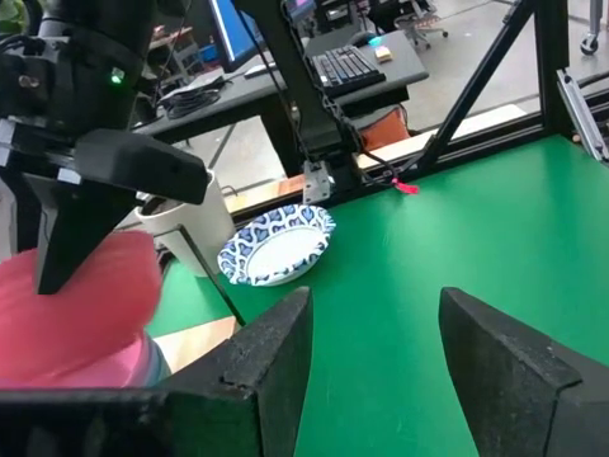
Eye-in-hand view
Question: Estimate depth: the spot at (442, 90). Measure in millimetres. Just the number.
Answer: 3124

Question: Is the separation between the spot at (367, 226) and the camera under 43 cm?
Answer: no

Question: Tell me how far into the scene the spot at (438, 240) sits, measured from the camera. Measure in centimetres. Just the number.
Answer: 53.5

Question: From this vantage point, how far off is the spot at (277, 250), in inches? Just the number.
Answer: 25.7

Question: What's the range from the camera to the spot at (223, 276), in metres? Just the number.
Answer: 0.663

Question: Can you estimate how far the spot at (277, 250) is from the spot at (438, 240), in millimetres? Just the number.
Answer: 251

